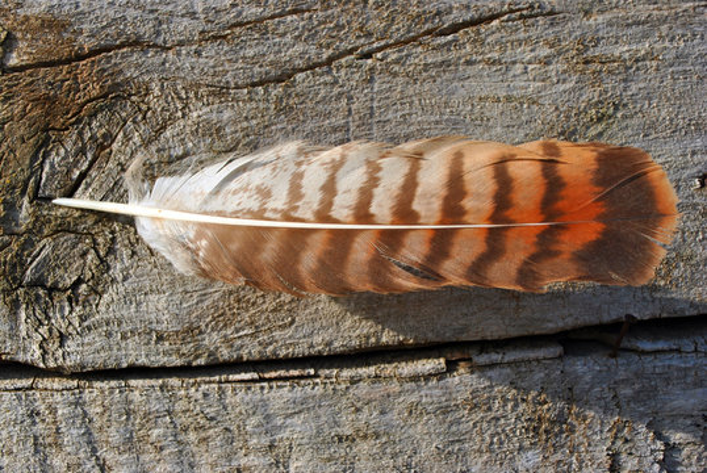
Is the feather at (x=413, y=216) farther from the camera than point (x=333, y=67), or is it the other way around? point (x=333, y=67)
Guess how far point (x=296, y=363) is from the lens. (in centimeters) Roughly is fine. about 26 centimeters
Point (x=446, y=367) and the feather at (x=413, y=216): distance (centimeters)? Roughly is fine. about 6 centimeters
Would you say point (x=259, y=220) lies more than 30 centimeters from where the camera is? nope
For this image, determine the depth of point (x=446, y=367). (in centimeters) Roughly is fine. about 26 centimeters
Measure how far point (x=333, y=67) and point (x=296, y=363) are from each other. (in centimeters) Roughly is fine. about 8 centimeters
